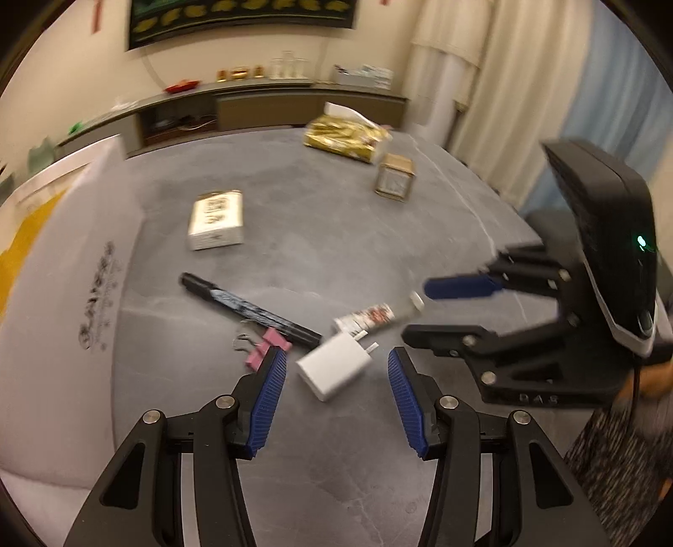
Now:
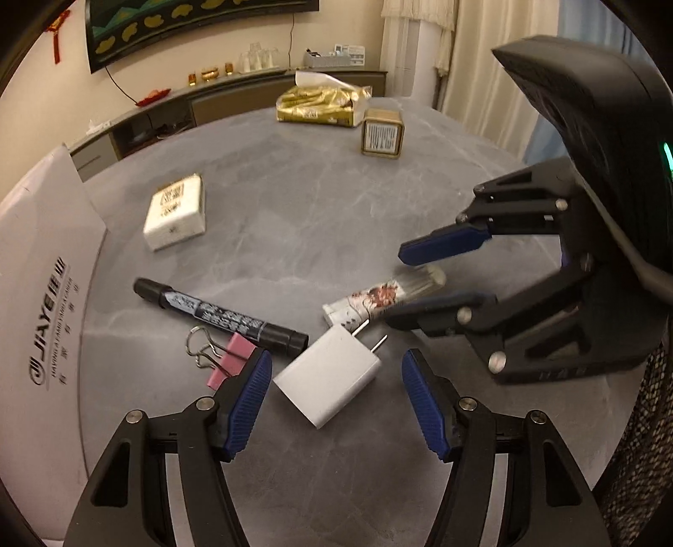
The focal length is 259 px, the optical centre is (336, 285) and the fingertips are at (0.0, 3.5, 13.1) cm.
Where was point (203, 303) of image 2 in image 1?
[245, 302]
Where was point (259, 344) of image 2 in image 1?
[287, 338]
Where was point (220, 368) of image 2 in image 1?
[259, 352]
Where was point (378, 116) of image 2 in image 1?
[394, 163]
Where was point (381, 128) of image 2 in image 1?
[395, 174]
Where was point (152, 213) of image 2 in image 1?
[197, 218]
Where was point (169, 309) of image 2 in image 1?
[212, 301]
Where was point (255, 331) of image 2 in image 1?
[285, 328]
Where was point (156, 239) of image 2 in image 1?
[200, 242]
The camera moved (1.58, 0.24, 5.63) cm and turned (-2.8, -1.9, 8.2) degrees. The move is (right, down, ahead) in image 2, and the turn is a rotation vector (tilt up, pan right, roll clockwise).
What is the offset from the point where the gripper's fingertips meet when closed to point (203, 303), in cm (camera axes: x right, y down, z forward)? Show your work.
Same point in image 1: (245, 302)
Lens distortion: too large to triangulate
Depth by eye ~ 13.7 cm
Right of the camera ~ -7.8 cm
Down from the camera ~ 1.1 cm
Offset = (right, down, depth) - fingertips = (-7.8, 1.1, 13.7) - (0.0, 3.5, 13.1) = (-7.8, -2.4, 0.6) cm
Between the fingers? no
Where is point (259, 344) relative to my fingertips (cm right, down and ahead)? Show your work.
Same point in image 1: (287, 338)
Lens distortion: small
Without the rotation = (287, 338) rotated by (2.8, 1.9, -8.2) degrees = (303, 330)
Disparity in x = 303 - 259 = 44 px
Pixels from centre = 303 - 336 = -33 px
Depth = (focal length * move right - pixels from centre * move ahead) / disparity = (259 * 1.58 - (-33) * 5.63) / 44 = (409.22 - (-185.79)) / 44 = 595.01 / 44 = 13.5 cm
Right of the camera ~ -4.2 cm
Down from the camera ~ 3.2 cm
Offset = (right, down, depth) - fingertips = (-4.2, 3.2, 13.5) - (0.0, 3.5, 13.1) = (-4.2, -0.3, 0.4) cm
Between the fingers? maybe
